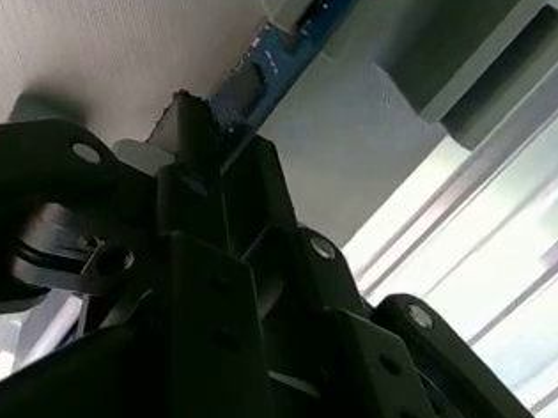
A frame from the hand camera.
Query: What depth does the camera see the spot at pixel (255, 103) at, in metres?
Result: I'd estimate 0.142 m.
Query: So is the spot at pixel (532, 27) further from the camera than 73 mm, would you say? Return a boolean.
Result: true
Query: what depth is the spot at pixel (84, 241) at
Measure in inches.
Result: Approximately 4.4 in.
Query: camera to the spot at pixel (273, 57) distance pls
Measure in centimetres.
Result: Maybe 13.9 cm.
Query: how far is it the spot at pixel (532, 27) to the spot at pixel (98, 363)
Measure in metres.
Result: About 0.105 m, straight-line.
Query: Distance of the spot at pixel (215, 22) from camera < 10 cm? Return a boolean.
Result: false
